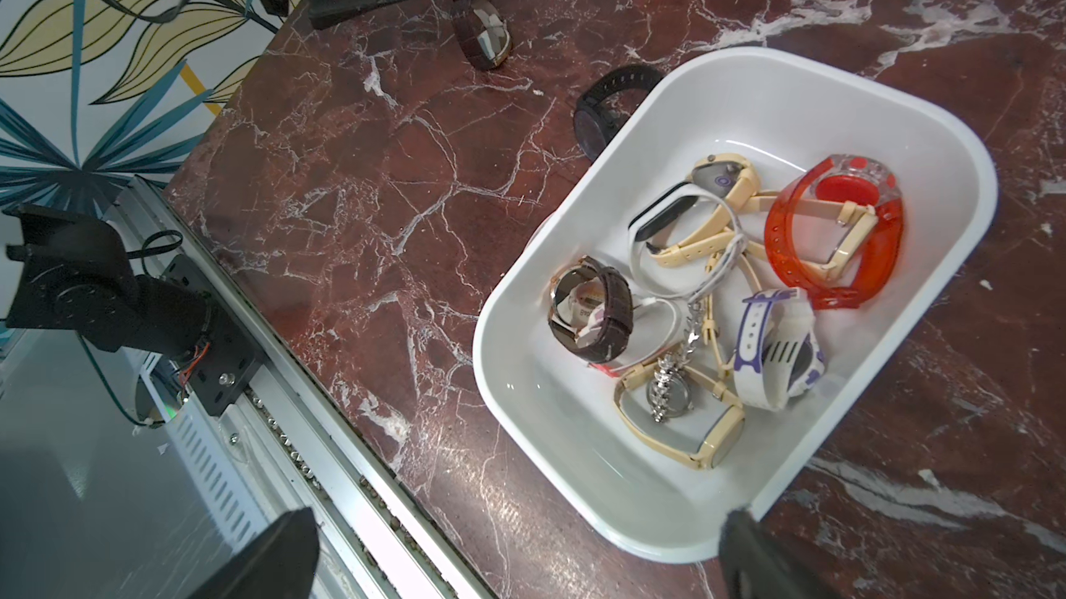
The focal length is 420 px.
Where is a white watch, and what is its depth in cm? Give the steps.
Position in the image: (777, 365)
Edges: (734, 354), (818, 345)
Size in the image = √((818 - 734)² + (354 - 345)²) = 84 px
Real size ≈ 4.5 cm
Distance = focal length · real size / size in the image = 420 · 4.5 / 84 = 22.5 cm
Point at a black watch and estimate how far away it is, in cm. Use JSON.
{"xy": [596, 123], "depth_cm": 28.5}
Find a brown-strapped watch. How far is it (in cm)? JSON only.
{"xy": [481, 31], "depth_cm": 35.8}
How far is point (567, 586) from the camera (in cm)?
25.0
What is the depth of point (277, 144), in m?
0.485
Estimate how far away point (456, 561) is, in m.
0.281
